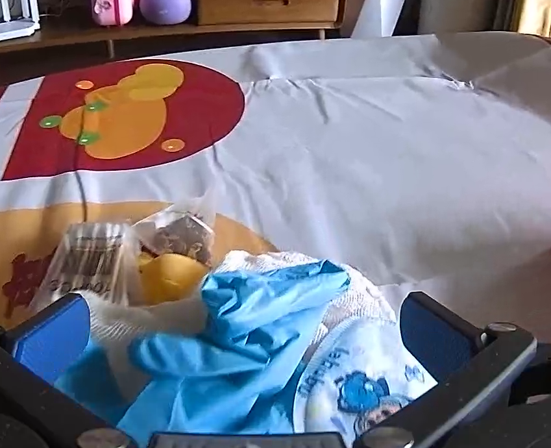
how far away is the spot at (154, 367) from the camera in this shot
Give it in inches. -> 6.2 inches
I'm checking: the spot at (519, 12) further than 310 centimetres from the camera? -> nope
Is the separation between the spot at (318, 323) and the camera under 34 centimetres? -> yep
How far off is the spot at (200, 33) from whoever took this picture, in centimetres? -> 153.9 centimetres
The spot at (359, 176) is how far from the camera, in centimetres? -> 36.4 centimetres
